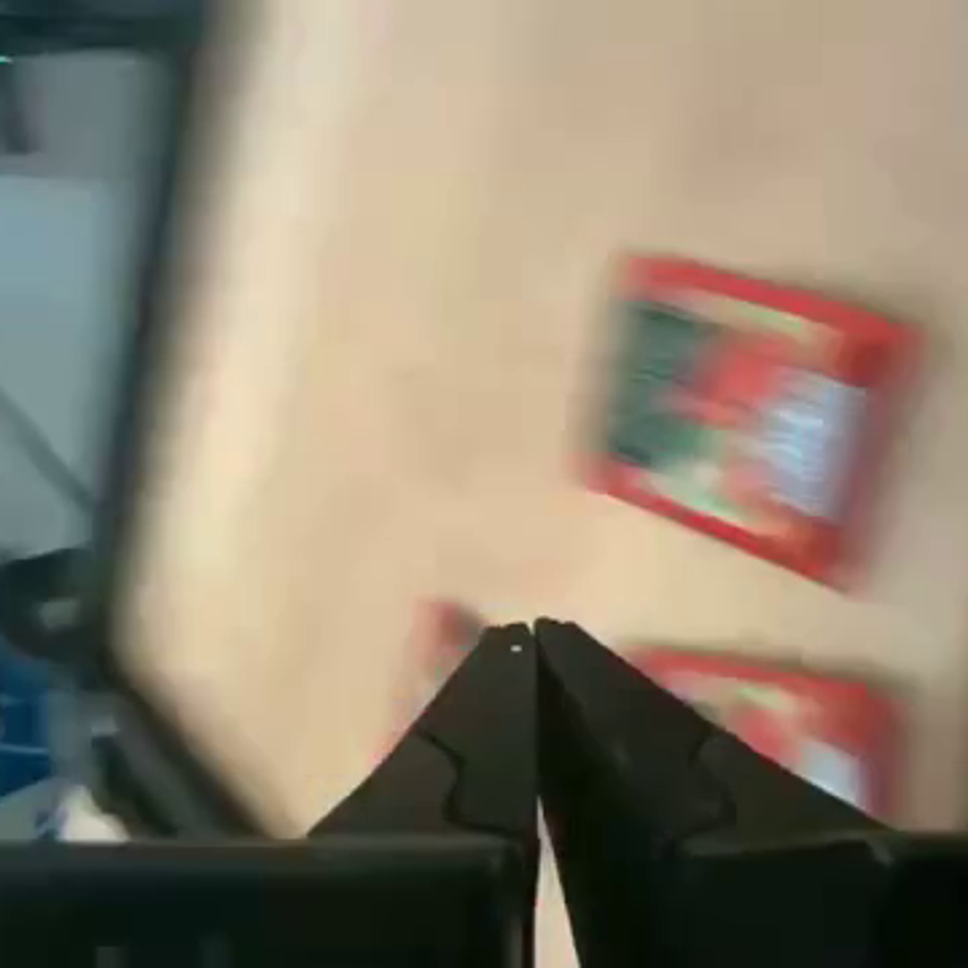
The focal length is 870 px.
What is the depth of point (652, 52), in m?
0.20
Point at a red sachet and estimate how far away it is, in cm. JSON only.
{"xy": [754, 418], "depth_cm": 20.8}
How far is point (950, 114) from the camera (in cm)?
16.9
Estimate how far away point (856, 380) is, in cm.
19.0
